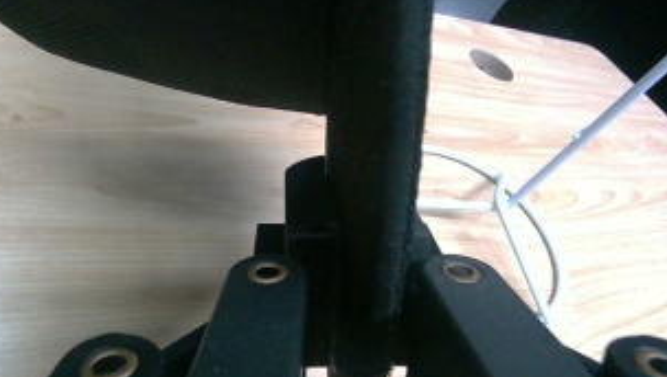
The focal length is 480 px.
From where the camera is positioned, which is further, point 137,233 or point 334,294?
point 137,233

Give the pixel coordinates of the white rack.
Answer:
(529, 237)

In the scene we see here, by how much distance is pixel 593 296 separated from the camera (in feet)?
1.046

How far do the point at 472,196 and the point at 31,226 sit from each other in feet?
0.875

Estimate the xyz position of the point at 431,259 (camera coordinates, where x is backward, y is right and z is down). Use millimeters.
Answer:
(-81, 16, 12)

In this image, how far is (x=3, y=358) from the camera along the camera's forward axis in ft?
0.526

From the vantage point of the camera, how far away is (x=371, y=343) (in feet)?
0.264

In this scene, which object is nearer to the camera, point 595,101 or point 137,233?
point 137,233

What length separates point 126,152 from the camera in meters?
0.240

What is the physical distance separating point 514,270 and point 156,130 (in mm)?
230

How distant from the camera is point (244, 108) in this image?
30.0cm

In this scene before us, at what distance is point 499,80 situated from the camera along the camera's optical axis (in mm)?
477

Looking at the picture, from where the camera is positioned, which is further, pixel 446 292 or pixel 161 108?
pixel 161 108

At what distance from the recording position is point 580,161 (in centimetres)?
43.2

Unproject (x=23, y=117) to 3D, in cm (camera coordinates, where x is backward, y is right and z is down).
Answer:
(-22.6, -15.7, -3.6)

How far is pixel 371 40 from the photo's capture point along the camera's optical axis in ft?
0.201

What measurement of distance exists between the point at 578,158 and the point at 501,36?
194 millimetres

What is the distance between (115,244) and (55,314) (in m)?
0.039
